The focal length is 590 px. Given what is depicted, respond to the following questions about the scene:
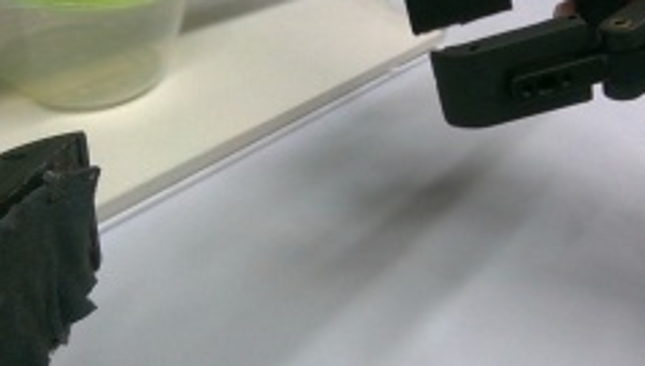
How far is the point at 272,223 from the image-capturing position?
0.245 m

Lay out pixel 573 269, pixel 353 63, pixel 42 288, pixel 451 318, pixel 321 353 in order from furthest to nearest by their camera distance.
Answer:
pixel 353 63
pixel 573 269
pixel 451 318
pixel 321 353
pixel 42 288

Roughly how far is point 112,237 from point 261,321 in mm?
65

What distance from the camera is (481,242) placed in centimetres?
26.2

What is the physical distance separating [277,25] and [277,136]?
0.287 feet

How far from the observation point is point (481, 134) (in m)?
0.324

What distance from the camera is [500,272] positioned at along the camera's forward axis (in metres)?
0.252

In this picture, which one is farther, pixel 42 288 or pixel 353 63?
pixel 353 63

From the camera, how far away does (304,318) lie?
21.6 cm

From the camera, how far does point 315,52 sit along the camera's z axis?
32.5 cm

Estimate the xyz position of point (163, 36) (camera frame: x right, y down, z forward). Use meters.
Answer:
(-0.068, -0.063, 0.248)

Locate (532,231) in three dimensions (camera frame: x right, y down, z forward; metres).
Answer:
(0.097, 0.022, 0.274)

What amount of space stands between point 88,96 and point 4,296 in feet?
0.647

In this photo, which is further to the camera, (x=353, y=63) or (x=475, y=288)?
(x=353, y=63)

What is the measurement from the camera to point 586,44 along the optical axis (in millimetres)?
149

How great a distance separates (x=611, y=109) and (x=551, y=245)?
0.500ft

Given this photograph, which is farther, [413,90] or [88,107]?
[413,90]

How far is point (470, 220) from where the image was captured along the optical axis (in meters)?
0.272

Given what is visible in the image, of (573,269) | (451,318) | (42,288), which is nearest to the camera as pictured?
(42,288)

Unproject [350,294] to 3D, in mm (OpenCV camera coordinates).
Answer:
(11, 42, 228)

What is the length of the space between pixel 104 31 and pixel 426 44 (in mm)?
209

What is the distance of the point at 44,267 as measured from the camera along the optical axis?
2.82 inches
